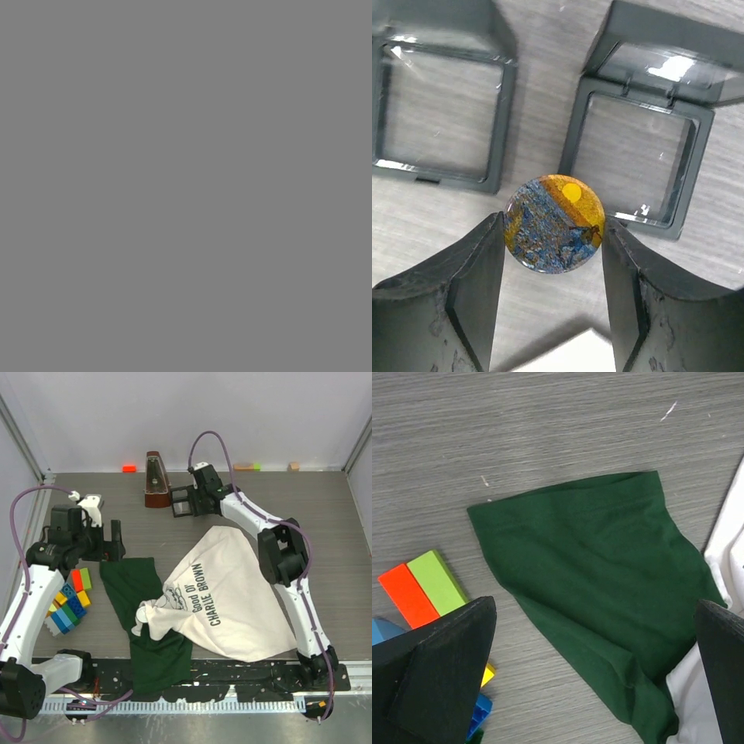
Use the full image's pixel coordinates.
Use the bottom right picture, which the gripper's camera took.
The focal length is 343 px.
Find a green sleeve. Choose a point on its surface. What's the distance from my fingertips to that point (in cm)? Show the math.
Where the fingertips would meet: at (592, 605), depth ≈ 14.9 cm
Green sleeve: at (596, 562), depth ≈ 32.5 cm
Ahead = object depth - fingertip depth = 32.5 - 14.9 = 17.6 cm
Right of the fingertips ≈ 0.1 cm
Down from the fingertips ≈ -1.9 cm
Straight-line distance = √(ahead² + right² + down²) = √(17.6² + 0.1² + (-1.9)²) = 17.7 cm
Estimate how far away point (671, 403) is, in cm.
33.0
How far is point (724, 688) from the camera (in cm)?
11.4
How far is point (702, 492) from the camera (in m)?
0.34
